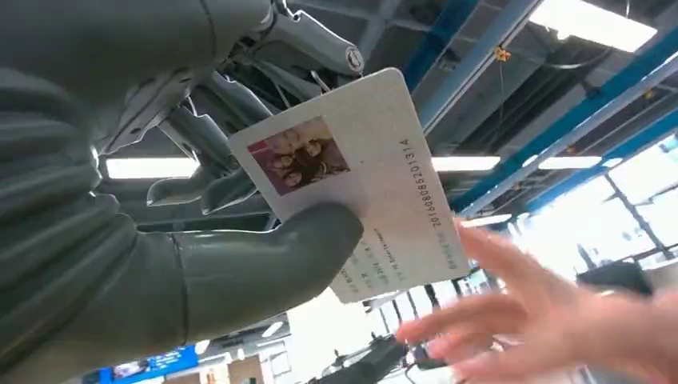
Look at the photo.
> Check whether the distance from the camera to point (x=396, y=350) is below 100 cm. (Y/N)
Y.
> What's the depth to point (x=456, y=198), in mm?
4608 mm.
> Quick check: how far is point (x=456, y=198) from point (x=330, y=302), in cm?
213.1 cm.
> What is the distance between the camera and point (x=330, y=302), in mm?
4038 mm.
